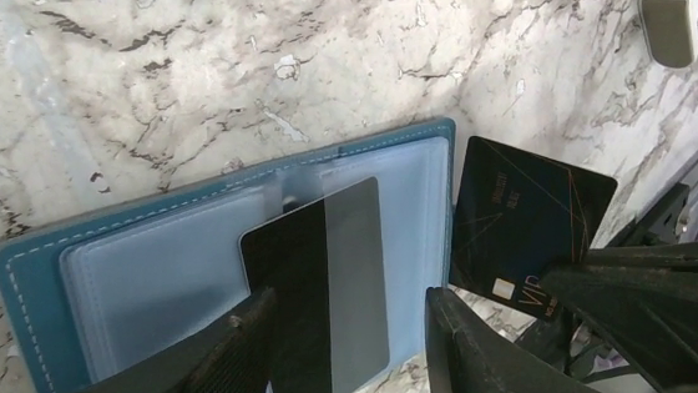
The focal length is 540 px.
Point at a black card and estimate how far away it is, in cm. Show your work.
Pixel: (535, 200)
Endpoints: (456, 211), (585, 251)
Apparent span = √((585 − 456)² + (251 − 211)²) = 135 px
Real span ≈ 5.3 cm
Depth = focal length × real span / apparent span = 540 × 5.3 / 135 = 21.2 cm
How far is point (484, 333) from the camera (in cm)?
10.7
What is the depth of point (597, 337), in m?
0.416
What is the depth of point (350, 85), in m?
0.177
